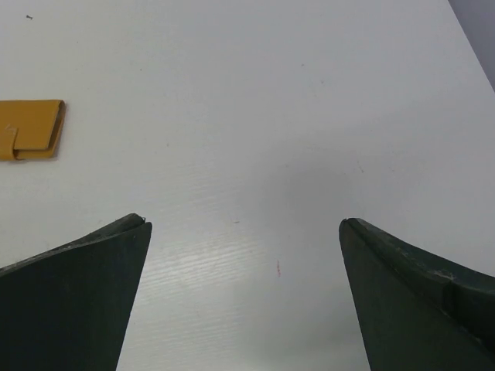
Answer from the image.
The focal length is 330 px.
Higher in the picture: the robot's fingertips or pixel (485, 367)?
In the picture, the robot's fingertips appear higher than pixel (485, 367).
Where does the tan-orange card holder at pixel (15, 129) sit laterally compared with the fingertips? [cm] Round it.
Estimate: 28cm to the left.
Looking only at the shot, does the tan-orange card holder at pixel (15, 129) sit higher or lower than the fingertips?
In the shot, the tan-orange card holder at pixel (15, 129) appears higher than the fingertips.
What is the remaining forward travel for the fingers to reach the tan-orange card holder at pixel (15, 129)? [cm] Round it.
22cm from the fingertips.
